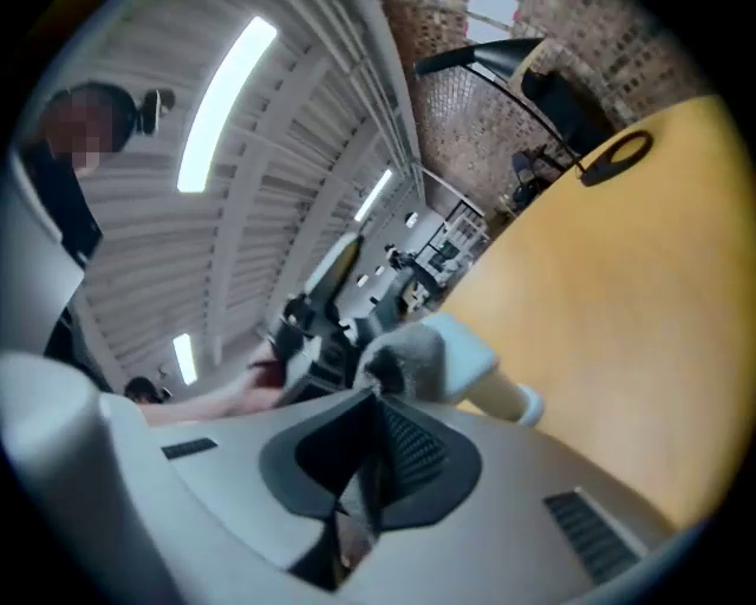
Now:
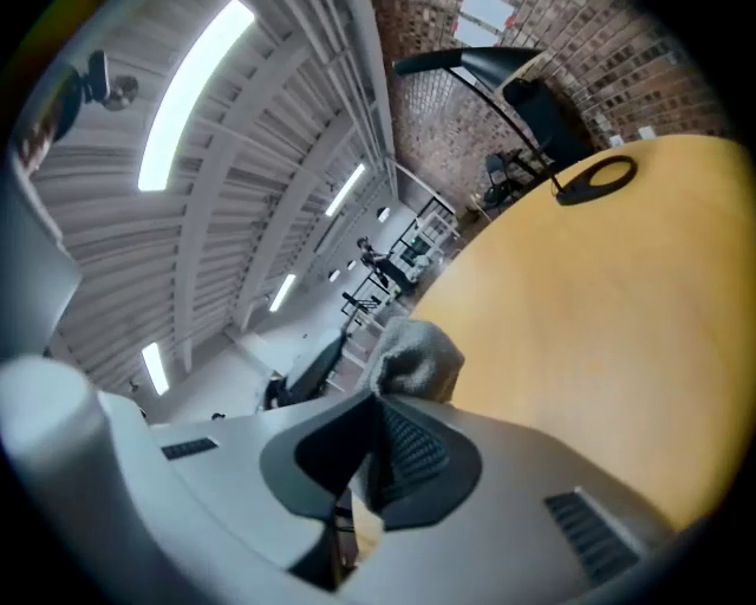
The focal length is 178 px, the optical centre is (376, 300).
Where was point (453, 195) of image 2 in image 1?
[481, 197]
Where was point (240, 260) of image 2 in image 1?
[272, 262]
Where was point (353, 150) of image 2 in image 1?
[380, 156]
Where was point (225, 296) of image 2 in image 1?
[257, 295]
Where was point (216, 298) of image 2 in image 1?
[249, 297]
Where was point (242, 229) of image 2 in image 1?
[275, 233]
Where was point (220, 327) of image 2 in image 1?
[250, 325]
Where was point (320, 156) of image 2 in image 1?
[348, 163]
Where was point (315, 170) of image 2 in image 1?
[344, 177]
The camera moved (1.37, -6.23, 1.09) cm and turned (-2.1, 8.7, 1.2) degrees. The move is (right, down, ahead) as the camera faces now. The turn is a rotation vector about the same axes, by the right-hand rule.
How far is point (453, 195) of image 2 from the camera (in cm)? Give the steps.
Same point in image 1: (481, 197)
Lens distortion: too large to triangulate
Depth by eye: about 345.2 cm
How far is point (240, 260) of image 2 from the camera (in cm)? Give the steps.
Same point in image 1: (272, 262)
Lens distortion: too large to triangulate
Depth by eye: about 275.5 cm
